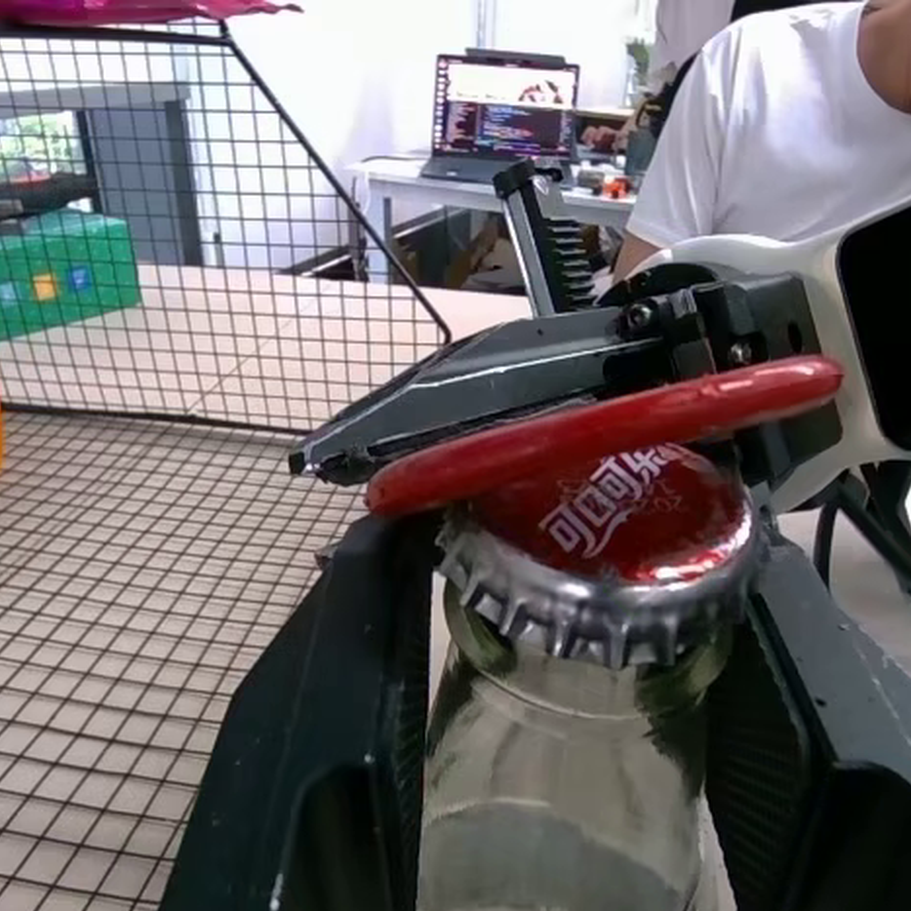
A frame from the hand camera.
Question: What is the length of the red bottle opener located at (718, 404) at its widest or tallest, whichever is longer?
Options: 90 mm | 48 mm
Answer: 48 mm

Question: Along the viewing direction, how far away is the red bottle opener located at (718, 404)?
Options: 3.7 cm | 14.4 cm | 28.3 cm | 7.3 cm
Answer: 7.3 cm

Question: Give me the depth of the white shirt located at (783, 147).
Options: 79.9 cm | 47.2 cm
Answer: 79.9 cm

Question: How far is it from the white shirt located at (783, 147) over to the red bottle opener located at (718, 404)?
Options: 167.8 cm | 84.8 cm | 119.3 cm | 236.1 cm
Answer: 84.8 cm

